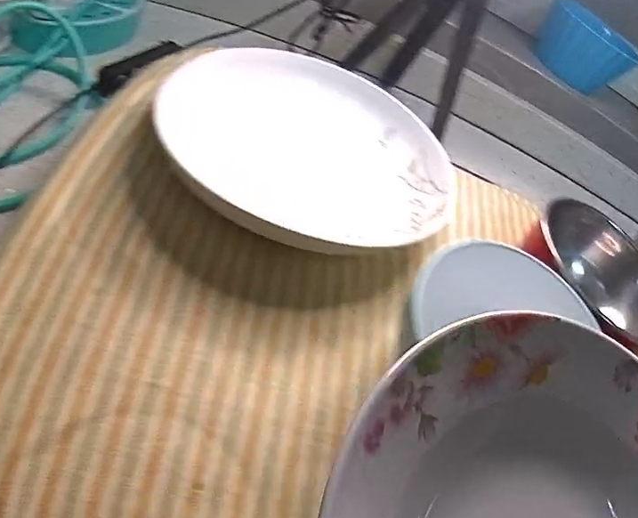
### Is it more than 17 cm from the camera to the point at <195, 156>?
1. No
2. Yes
2

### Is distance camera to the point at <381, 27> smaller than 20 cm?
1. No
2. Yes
1

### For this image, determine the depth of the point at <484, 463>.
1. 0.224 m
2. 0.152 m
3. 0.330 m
2

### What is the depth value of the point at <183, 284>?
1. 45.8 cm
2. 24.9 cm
2

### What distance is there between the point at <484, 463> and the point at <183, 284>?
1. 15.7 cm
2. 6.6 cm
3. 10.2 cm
1

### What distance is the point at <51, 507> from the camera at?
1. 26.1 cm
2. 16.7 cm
2

